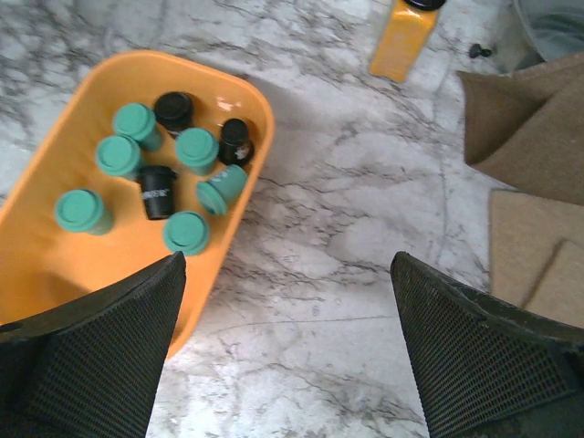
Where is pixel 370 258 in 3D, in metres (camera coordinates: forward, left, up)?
(0.333, -0.071, -0.035)

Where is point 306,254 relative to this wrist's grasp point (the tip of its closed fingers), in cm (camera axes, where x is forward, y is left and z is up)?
(18.1, -1.7, -1.2)

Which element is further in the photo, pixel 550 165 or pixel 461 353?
pixel 550 165

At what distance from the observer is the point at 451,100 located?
15.27 inches

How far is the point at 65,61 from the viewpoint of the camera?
0.370 metres

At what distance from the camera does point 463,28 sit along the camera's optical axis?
0.418 meters

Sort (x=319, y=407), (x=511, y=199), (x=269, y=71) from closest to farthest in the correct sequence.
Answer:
1. (x=319, y=407)
2. (x=511, y=199)
3. (x=269, y=71)

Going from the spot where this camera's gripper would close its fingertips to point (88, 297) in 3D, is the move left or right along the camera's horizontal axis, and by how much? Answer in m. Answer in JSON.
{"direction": "left", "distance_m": 0.050}

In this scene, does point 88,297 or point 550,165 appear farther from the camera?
point 550,165

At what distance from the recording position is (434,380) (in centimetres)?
10.4

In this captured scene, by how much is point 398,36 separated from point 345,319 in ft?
0.868

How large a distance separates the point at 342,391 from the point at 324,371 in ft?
0.072

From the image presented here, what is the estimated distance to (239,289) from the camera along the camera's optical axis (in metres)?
0.317

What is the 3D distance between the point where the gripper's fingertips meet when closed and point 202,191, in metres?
0.179

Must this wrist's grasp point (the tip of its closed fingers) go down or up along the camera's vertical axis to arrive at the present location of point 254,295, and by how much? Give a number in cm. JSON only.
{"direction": "down", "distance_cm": 4.8}

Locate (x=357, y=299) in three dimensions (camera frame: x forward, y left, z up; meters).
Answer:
(0.321, -0.057, -0.071)

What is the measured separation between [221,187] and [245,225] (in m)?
0.045

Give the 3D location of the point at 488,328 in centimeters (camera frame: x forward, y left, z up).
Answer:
(7.5, -4.1, -2.3)

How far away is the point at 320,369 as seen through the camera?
0.303 m

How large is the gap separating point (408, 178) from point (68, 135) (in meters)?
0.307

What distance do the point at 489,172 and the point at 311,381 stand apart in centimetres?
25.9

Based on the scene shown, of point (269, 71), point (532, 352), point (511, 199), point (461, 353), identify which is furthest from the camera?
point (269, 71)

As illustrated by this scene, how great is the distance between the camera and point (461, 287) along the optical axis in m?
0.102

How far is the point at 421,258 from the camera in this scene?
336mm

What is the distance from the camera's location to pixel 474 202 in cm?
35.6

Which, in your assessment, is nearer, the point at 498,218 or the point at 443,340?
the point at 443,340

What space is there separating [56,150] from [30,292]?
0.115m
